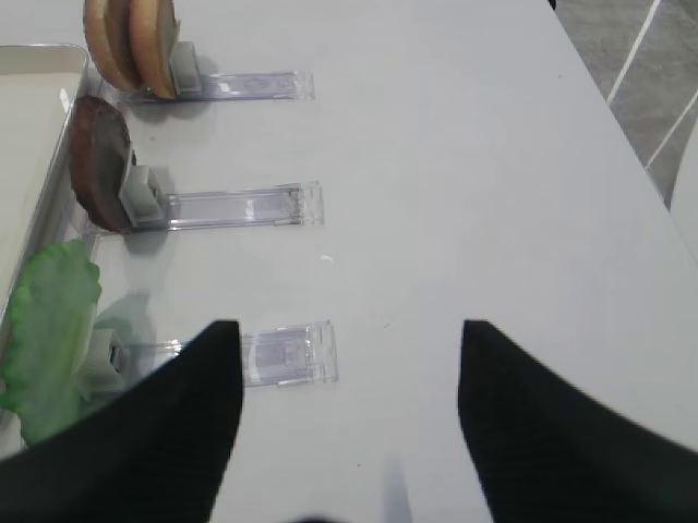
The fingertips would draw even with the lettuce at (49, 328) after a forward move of 0.124 m.
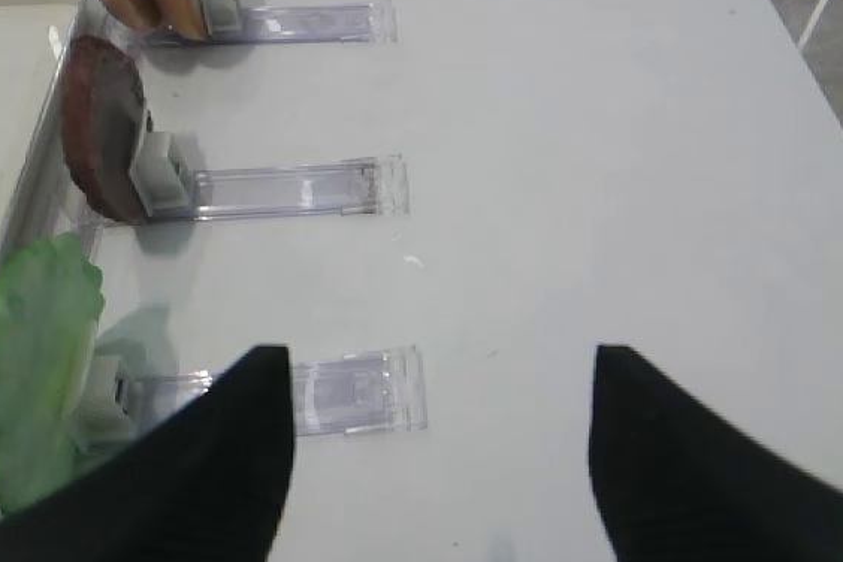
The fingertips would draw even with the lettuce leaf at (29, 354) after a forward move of 0.122 m.
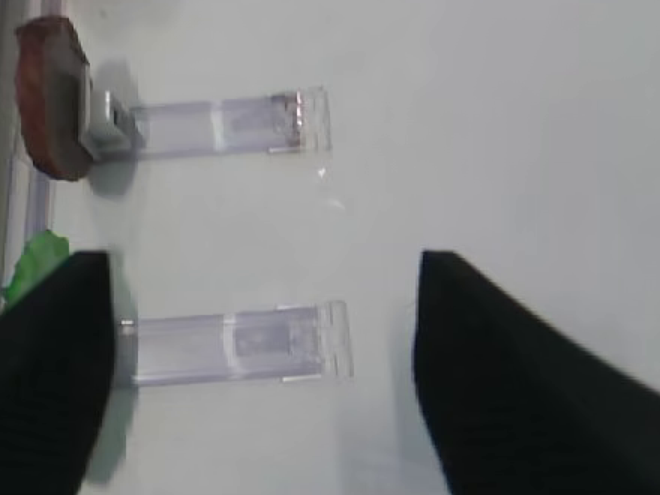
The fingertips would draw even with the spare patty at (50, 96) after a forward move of 0.238 m.
